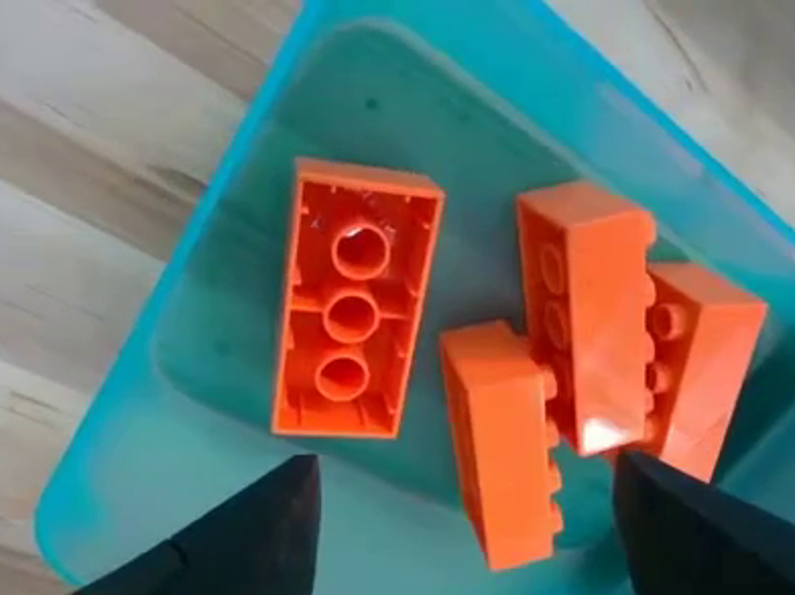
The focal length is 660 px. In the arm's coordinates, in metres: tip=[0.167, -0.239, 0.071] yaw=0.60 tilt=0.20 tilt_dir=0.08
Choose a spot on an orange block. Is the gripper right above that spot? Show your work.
Orange block: pixel (364, 214)
Where the gripper would land: (415, 341)
Error right in the image: about -0.011 m
Error up in the image: about 0.030 m
Image right, in the arm's axes = (cos(yaw), sin(yaw)) = (cos(0.60), sin(0.60)) = (0.825, 0.565)
Image up, in the arm's axes = (-sin(yaw), cos(yaw)) = (-0.565, 0.825)
Move = error right * image right + error up * image up = -0.011 * (0.825, 0.565) + 0.030 * (-0.565, 0.825) = (-0.026, 0.019) m
New position = tip + move = (0.167, -0.239) + (-0.026, 0.019) = (0.141, -0.220) m
Distance to move = sqrt((-0.026)^2 + 0.019^2) = 0.032 m
Lined up (within 0.02 m)? 0.032 >= 0.02, so no
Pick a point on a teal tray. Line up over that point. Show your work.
Teal tray: pixel (460, 90)
Where the gripper would land: (415, 341)
Error right in the image: about 0.015 m
Error up in the image: about 0.054 m
Image right, in the arm's axes = (cos(yaw), sin(yaw)) = (cos(0.60), sin(0.60)) = (0.825, 0.565)
Image up, in the arm's axes = (-sin(yaw), cos(yaw)) = (-0.565, 0.825)
Move = error right * image right + error up * image up = 0.015 * (0.825, 0.565) + 0.054 * (-0.565, 0.825) = (-0.018, 0.053) m
New position = tip + move = (0.167, -0.239) + (-0.018, 0.053) = (0.149, -0.186) m
Distance to move = sqrt((-0.018)^2 + 0.053^2) = 0.056 m
Lined up already (within 0.02 m)? 0.056 >= 0.02, so no
